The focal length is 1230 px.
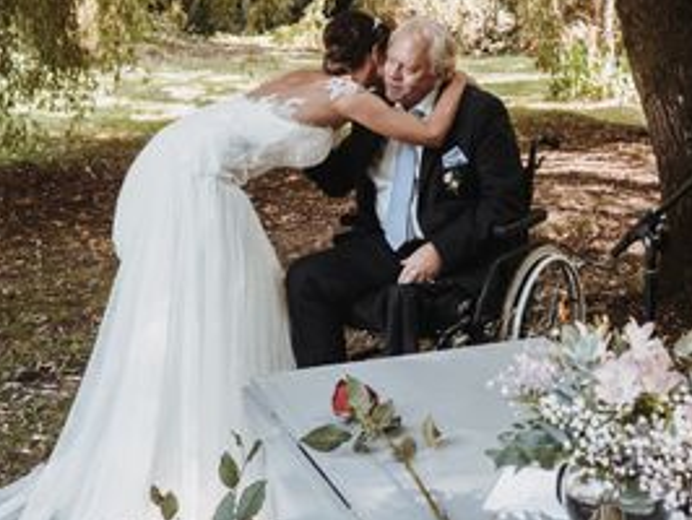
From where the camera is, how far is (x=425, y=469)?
2.33 meters

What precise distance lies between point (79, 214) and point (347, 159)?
14.8ft

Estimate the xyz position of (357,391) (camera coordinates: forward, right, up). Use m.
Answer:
(2.53, 0.03, -0.26)

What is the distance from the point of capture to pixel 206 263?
3616mm

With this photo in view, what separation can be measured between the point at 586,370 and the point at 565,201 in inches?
240

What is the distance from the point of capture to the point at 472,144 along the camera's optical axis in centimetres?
389

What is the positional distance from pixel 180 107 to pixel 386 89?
9161 mm

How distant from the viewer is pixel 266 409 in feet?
8.95

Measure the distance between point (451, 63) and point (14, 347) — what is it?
8.76 ft

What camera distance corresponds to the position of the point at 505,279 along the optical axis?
396cm

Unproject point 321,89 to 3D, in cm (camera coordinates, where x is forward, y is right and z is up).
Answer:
(385, -8, 54)

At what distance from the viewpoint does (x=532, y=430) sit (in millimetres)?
2066

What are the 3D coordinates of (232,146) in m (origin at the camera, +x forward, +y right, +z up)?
(3.74, -0.34, 0.35)

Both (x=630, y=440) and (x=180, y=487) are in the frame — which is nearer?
(x=630, y=440)

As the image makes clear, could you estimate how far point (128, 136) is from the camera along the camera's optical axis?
1117cm

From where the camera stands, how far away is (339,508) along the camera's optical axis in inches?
88.7

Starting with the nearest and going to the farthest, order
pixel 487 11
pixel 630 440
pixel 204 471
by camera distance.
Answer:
pixel 630 440, pixel 204 471, pixel 487 11

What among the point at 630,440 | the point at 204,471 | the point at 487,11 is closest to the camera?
the point at 630,440

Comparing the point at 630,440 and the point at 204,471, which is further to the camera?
the point at 204,471

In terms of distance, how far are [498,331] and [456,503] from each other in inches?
73.1

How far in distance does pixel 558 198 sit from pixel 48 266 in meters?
3.32

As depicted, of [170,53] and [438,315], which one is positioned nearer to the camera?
[438,315]

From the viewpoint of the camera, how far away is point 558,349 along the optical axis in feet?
7.07
